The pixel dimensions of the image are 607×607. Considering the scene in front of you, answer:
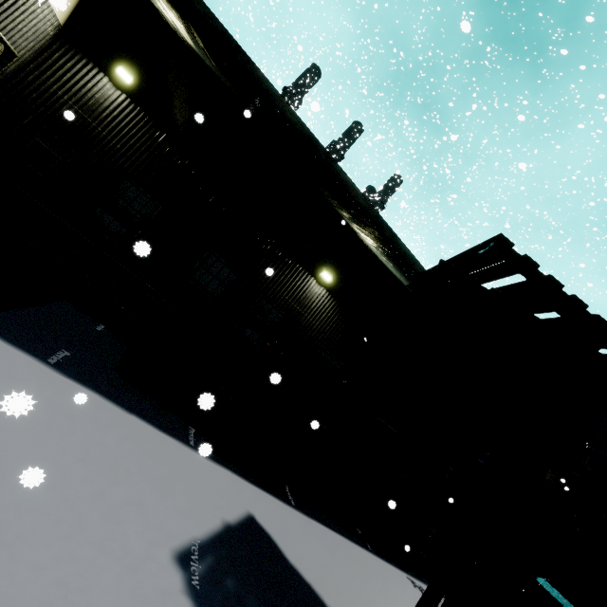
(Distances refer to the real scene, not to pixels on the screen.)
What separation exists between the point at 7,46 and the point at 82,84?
165cm

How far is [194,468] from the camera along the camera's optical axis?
4770 mm

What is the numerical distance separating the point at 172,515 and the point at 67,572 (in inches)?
53.8

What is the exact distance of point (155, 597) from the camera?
2.61 meters

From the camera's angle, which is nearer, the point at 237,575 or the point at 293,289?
the point at 237,575

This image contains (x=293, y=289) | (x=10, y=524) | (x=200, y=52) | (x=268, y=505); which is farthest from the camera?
(x=293, y=289)

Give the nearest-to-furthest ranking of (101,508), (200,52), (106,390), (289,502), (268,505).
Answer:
(101,508)
(106,390)
(268,505)
(289,502)
(200,52)

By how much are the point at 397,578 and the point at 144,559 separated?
6520 millimetres

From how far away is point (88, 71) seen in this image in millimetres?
9070

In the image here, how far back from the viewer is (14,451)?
284cm

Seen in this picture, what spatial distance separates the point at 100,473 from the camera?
132 inches

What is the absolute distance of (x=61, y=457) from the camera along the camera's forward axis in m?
3.16

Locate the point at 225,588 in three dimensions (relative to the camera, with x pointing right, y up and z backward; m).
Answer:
(-0.83, -3.02, -3.21)

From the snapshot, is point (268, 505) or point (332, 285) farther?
point (332, 285)

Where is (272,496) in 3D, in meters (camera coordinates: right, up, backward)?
(-0.60, -3.73, -5.86)

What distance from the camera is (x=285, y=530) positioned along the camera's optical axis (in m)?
5.09

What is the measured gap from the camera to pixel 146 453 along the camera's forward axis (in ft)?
13.9

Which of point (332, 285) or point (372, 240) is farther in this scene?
point (332, 285)

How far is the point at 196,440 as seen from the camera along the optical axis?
5.63 m

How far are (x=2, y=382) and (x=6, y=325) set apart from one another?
1526 millimetres

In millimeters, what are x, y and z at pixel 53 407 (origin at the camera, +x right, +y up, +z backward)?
(-3062, -1273, -3719)

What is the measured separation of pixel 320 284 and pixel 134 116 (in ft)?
27.7

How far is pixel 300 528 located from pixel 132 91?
41.4 ft
